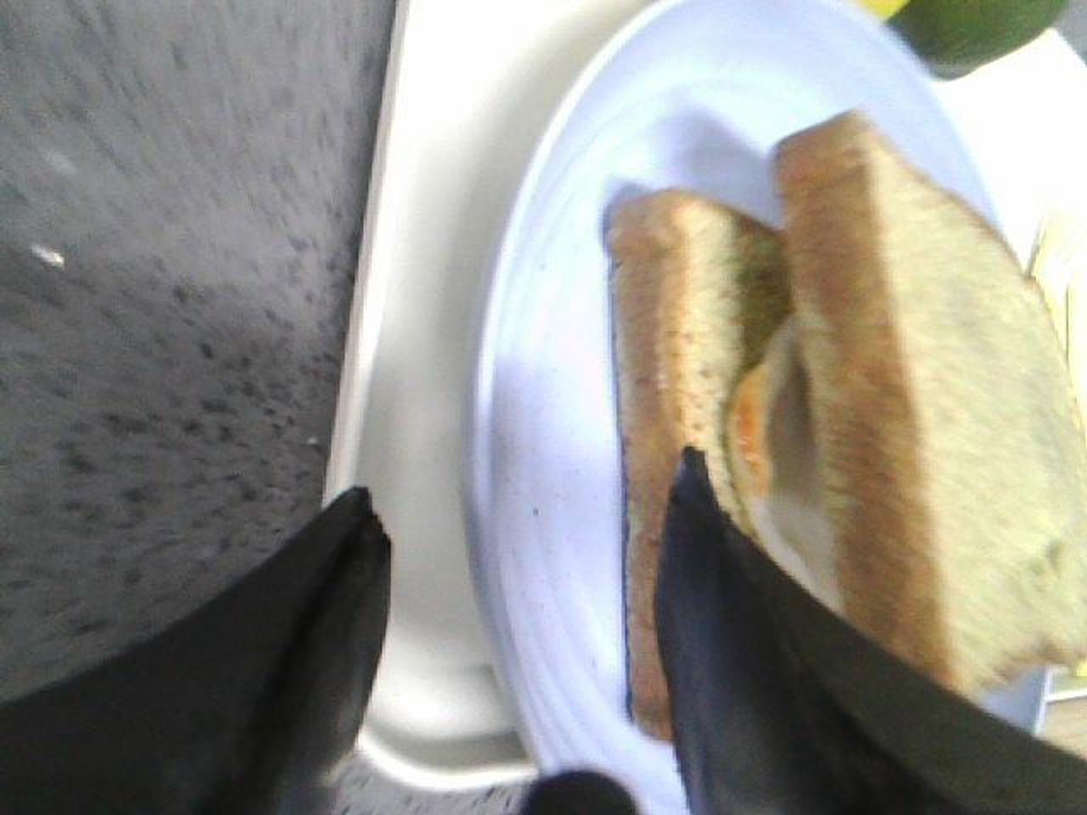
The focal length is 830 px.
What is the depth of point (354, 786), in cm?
16.4
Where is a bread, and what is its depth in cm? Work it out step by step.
Position in the image: (953, 457)
Edge pixels: (906, 161), (986, 683)
Apparent size = √((986 − 906)² + (683 − 161)²) = 528 px
Real size ≈ 10.9 cm
Distance from the camera = focal length × real size / apparent size = 830 × 10.9 / 528 = 17.1 cm
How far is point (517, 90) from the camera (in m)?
0.19
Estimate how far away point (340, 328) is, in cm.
16.8
